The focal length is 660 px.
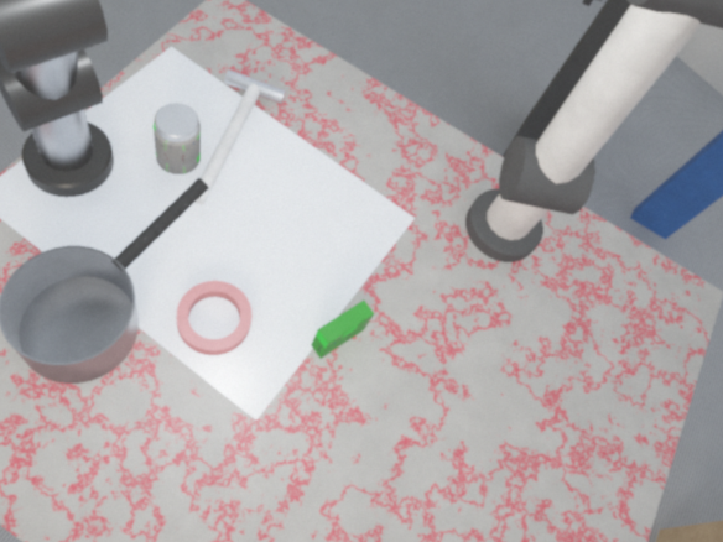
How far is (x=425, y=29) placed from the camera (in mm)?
2565

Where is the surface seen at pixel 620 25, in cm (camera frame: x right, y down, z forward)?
(31.3, -29.6, 78.7)

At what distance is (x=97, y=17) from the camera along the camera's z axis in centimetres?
70.6

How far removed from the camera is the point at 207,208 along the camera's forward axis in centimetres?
107.9

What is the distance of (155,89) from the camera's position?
115.6 centimetres

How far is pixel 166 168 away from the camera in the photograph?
3.530ft

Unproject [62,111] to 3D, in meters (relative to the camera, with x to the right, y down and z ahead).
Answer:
(-0.407, -0.216, 0.879)

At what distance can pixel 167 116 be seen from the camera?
101.0 cm

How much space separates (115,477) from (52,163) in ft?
1.559

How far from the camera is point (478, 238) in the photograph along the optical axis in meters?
1.138

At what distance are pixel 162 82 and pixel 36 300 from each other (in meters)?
0.453

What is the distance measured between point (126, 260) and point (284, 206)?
0.969 feet

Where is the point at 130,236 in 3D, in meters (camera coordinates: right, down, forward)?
(-0.363, -0.054, 1.029)

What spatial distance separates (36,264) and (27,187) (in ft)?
0.638

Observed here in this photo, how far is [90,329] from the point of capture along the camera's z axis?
37.45 inches

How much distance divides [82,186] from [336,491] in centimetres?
60.0

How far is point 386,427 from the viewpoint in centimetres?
99.2
